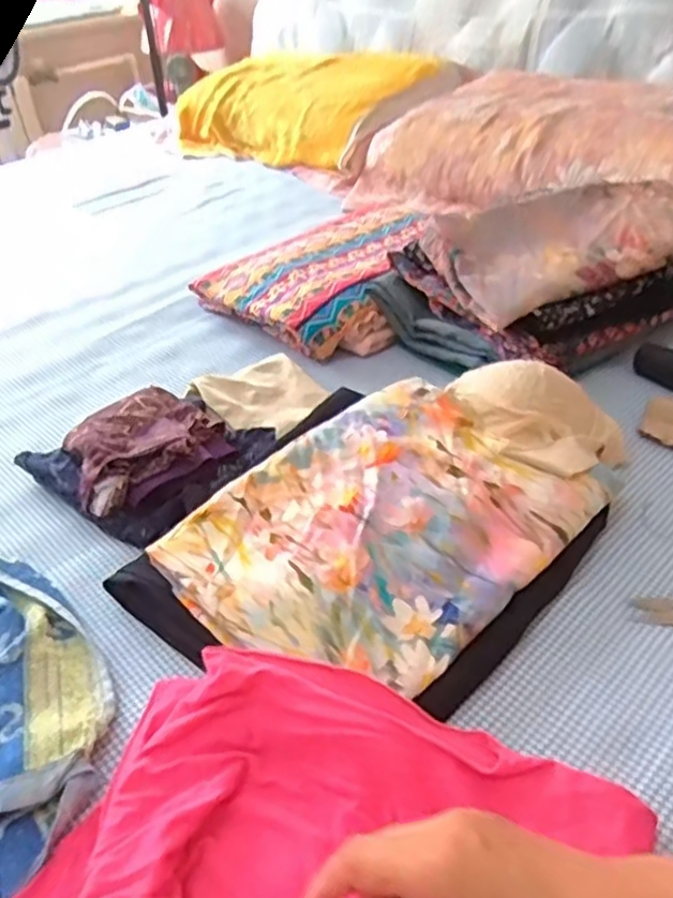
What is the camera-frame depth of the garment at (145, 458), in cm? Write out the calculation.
Edge pixels: (15, 463), (275, 436)
Actual size across the view ≈ 23.6 cm
Size in pixels = sqrt((275 - 15)^2 + (463 - 436)^2) = 261 px
Focal length ≈ 710 px
Depth = focal length * actual size / size in pixels = 710 * 23.6 / 261 = 64.2 cm
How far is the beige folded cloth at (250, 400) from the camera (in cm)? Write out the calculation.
Edge pixels: (203, 375), (280, 438)
Actual size across the view ≈ 10.0 cm
Size in pixels = sqrt((280 - 203)^2 + (438 - 375)^2) = 99 px
Depth = focal length * actual size / size in pixels = 710 * 10.0 / 99 = 71.7 cm
